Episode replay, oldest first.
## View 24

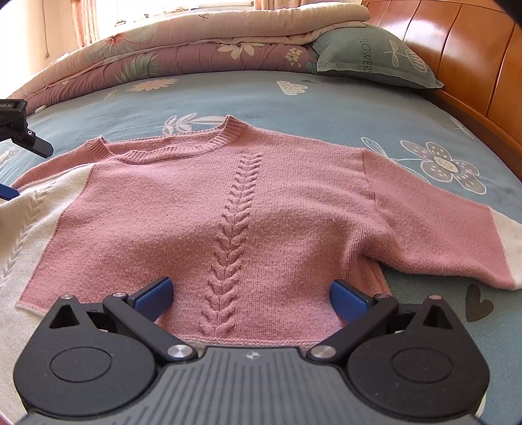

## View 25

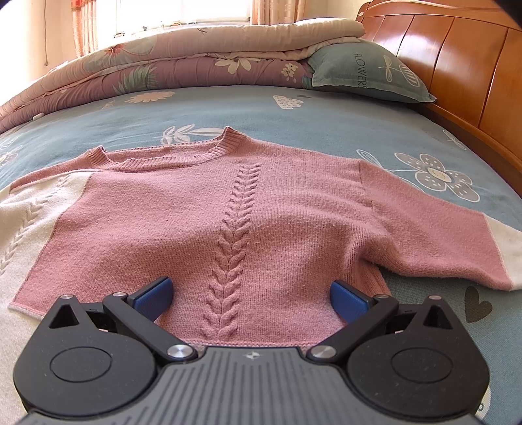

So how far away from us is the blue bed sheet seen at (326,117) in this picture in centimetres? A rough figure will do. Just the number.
44
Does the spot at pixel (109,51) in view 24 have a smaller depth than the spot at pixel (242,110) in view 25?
No.
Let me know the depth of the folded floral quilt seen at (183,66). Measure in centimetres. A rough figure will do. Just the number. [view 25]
67
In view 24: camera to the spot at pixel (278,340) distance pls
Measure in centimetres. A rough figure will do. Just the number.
12
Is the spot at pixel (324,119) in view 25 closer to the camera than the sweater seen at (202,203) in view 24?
No.
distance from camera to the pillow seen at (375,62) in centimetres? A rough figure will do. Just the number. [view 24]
53
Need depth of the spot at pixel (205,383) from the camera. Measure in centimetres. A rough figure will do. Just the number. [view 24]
5
